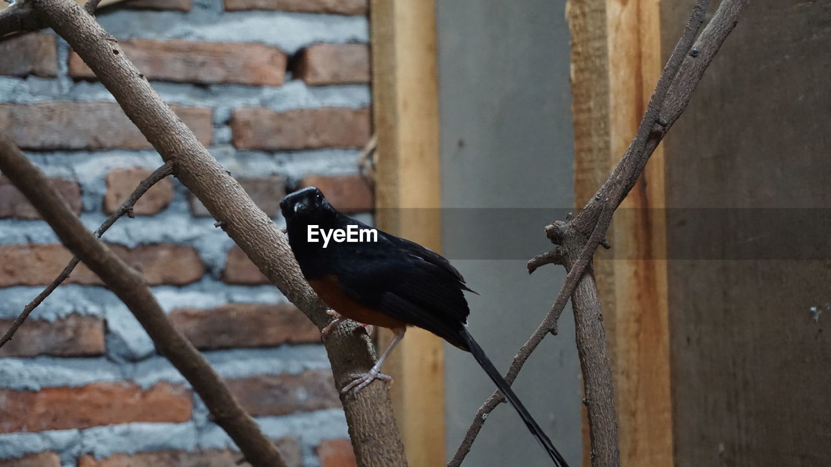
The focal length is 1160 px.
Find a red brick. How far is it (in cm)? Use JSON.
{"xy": [198, 62], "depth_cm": 107.2}
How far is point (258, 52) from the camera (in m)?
1.092
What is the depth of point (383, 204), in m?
1.101
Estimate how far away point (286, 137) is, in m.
1.095
